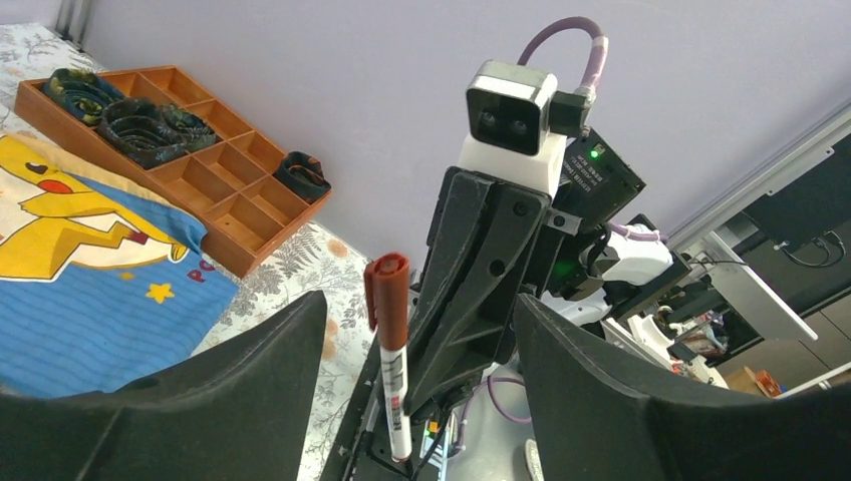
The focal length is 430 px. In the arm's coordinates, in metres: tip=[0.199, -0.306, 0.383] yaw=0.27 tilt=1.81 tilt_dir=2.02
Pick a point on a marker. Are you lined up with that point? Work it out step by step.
Marker: at (385, 275)
Spot straight below the gripper: (403, 317)
Offset right in the picture ~ -0.016 m
Offset up in the picture ~ -0.003 m
Picture right, in the arm's axes = (cos(yaw), sin(yaw)) = (cos(0.27), sin(0.27)) = (0.964, 0.267)
Picture up, in the arm's axes = (-sin(yaw), cos(yaw)) = (-0.267, 0.964)
Move = offset right * picture right + offset up * picture up = -0.016 * (0.964, 0.267) + (-0.003) * (-0.267, 0.964) = (-0.015, -0.007) m
New position = tip + move = (0.199, -0.306) + (-0.015, -0.007) = (0.184, -0.313) m
Distance to move = sqrt((-0.015)**2 + (-0.007)**2) = 0.017 m
Lined up (within 0.02 m)? 0.017 < 0.02, so yes
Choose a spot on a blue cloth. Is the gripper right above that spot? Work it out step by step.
Blue cloth: at (92, 335)
Spot straight below the gripper: (403, 317)
Offset right in the picture ~ -0.141 m
Offset up in the picture ~ 0.182 m (as if seen from straight overhead; perspective puts the point's pixel below the landing spot)
Picture right, in the arm's axes = (cos(yaw), sin(yaw)) = (cos(0.27), sin(0.27)) = (0.964, 0.267)
Picture up, in the arm's axes = (-sin(yaw), cos(yaw)) = (-0.267, 0.964)
Move = offset right * picture right + offset up * picture up = -0.141 * (0.964, 0.267) + 0.182 * (-0.267, 0.964) = (-0.185, 0.138) m
New position = tip + move = (0.199, -0.306) + (-0.185, 0.138) = (0.014, -0.168) m
Distance to move = sqrt((-0.185)**2 + 0.138**2) = 0.231 m
Lined up (within 0.02 m)? 0.231 >= 0.02, so no
